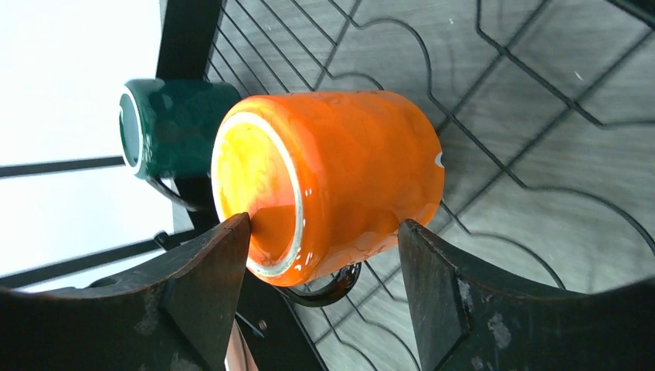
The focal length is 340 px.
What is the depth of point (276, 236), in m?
0.136
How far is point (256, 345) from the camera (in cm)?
25.5
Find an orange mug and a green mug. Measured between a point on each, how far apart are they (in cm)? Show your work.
Orange mug: at (326, 158), depth ≈ 12.4 cm
Green mug: at (174, 110), depth ≈ 26.1 cm
Offset in the image plane ≈ 13.0 cm
Depth offset = 26.1 − 12.4 = 13.7 cm
Distance = √(offset in the image plane² + depth offset²) = √(13.0² + 13.7²) = 18.9 cm
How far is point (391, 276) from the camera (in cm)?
21.3
